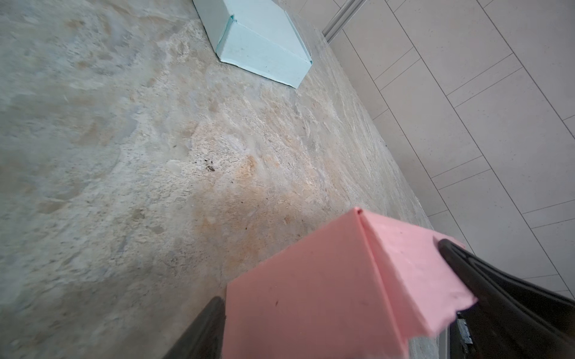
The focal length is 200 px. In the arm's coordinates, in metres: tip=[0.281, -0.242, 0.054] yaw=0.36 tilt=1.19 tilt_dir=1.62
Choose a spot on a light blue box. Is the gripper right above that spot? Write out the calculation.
Light blue box: at (254, 38)
Going straight down, the gripper lands at: (226, 317)
Gap right in the picture ~ -0.027 m, ignoring height (the point only appears right of the landing spot because of the viewpoint)
Gap up in the picture ~ 0.252 m
Picture right, in the arm's axes = (cos(yaw), sin(yaw)) = (cos(0.36), sin(0.36)) = (0.936, 0.352)
Picture up, in the arm's axes = (-sin(yaw), cos(yaw)) = (-0.352, 0.936)
Move = gap right * picture right + gap up * picture up = -0.027 * (0.936, 0.352) + 0.252 * (-0.352, 0.936) = (-0.114, 0.226) m
Target = tip + move = (0.281, -0.242) + (-0.114, 0.226) = (0.167, -0.016) m
Distance to move = sqrt((-0.114)**2 + 0.226**2) = 0.253 m
Lined up (within 0.02 m)? 0.253 >= 0.02, so no
